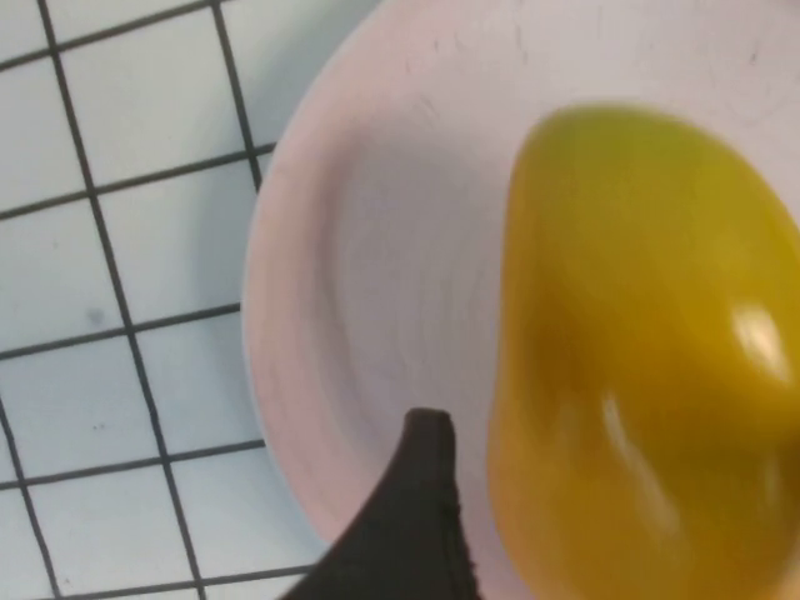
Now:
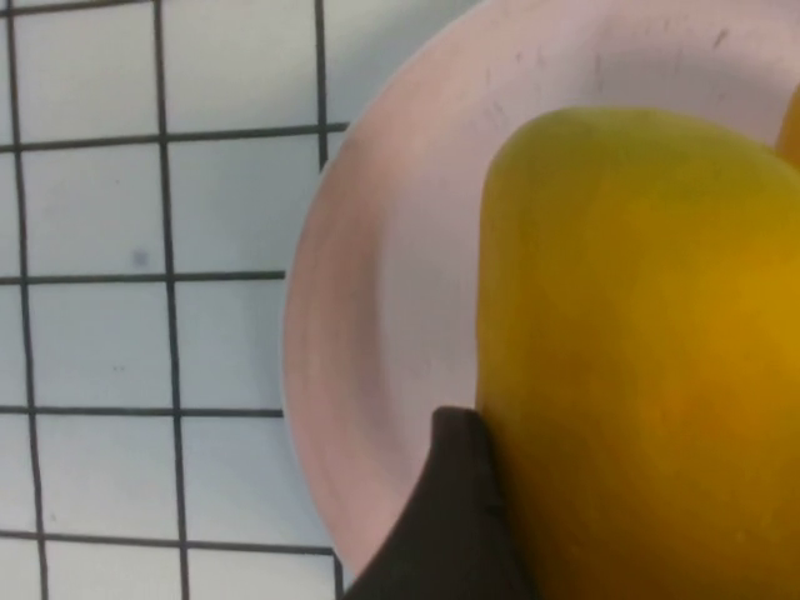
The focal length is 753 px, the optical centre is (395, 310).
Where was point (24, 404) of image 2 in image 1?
[14, 479]
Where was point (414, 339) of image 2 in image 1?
[383, 348]
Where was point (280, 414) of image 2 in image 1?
[262, 443]
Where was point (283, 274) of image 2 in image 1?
[238, 306]
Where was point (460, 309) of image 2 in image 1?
[423, 311]
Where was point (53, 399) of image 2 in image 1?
[41, 469]
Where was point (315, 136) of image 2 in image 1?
[246, 162]
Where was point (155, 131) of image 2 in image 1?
[82, 187]
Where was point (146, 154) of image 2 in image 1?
[78, 211]
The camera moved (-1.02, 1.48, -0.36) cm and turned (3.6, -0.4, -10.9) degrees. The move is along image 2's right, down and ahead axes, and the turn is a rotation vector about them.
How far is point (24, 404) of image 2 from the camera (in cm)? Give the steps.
In image 1: (14, 479)
Lens distortion: small
Without the rotation = (14, 479) rotated by (-3.6, 0.4, 10.9) degrees = (-14, 453)
Disparity in y = 453 - 404 = 49 px
Pixels from centre = 453 - 310 = 143 px
Depth = (focal length * move down - pixels from centre * move ahead) / disparity = (753 * 1.48 - 143 * (-0.36)) / 49 = (1114.44 - (-51.48)) / 49 = 1165.92 / 49 = 23.8 cm
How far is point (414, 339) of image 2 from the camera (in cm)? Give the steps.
In image 1: (383, 348)
Lens distortion: small
Without the rotation = (383, 348) rotated by (-3.6, 0.4, 10.9) degrees = (377, 393)
Disparity in y = 393 - 339 = 54 px
Pixels from centre = 393 - 310 = 83 px
Depth = (focal length * move down - pixels from centre * move ahead) / disparity = (753 * 1.48 - 83 * (-0.36)) / 54 = (1114.44 - (-29.88)) / 54 = 1144.32 / 54 = 21.2 cm
